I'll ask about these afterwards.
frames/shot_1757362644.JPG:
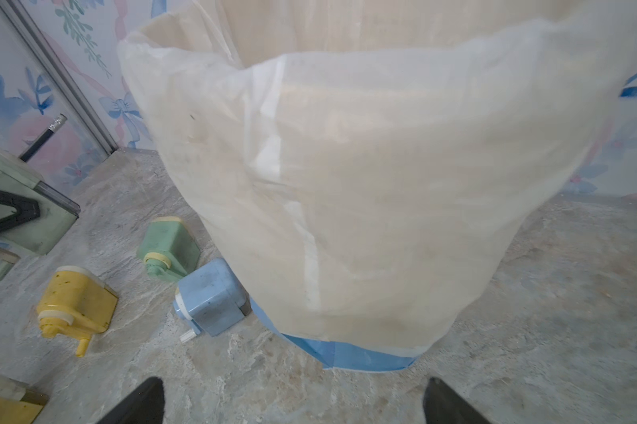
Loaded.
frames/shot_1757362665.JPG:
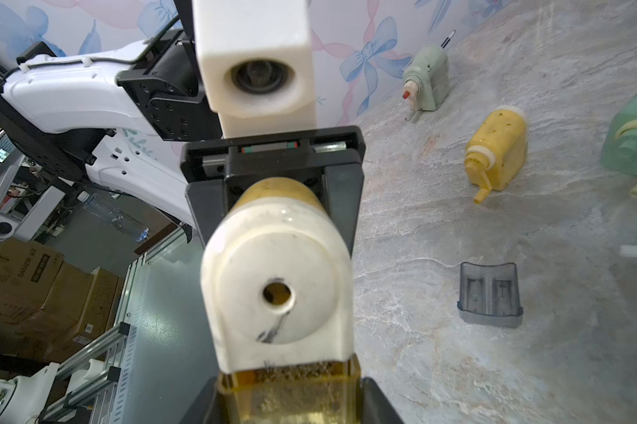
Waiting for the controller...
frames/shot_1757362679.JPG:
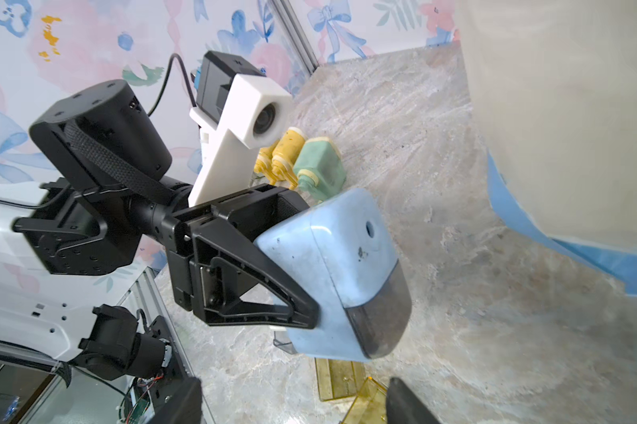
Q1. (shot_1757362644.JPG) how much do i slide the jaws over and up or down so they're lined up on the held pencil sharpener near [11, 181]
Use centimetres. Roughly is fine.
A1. left: 26, then up: 2

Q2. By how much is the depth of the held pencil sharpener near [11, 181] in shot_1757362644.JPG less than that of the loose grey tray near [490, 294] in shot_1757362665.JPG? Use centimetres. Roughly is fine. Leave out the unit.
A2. 8

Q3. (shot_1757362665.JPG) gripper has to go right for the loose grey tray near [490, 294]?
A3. yes

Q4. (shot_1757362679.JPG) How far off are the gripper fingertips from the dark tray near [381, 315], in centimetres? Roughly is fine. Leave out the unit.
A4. 6

